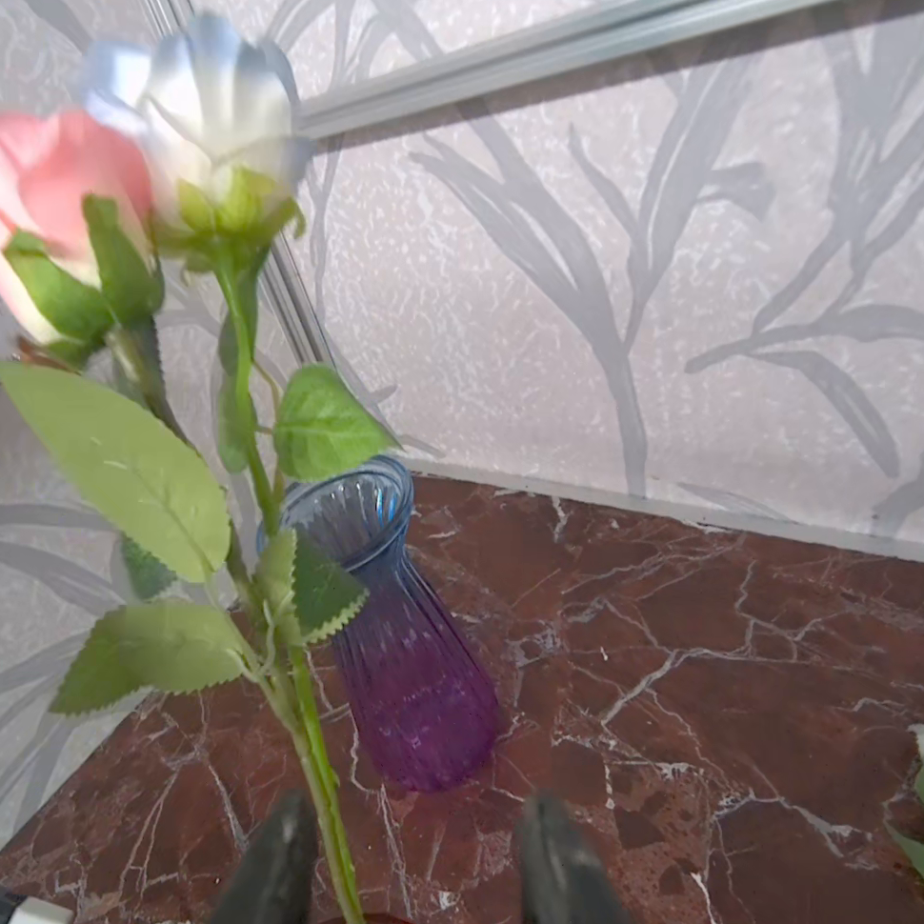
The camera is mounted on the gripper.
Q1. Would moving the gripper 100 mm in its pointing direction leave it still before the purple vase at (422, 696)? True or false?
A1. True.

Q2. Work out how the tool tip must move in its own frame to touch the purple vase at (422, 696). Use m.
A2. Move 0.014 m right, 0.239 m down and 0.248 m forward.

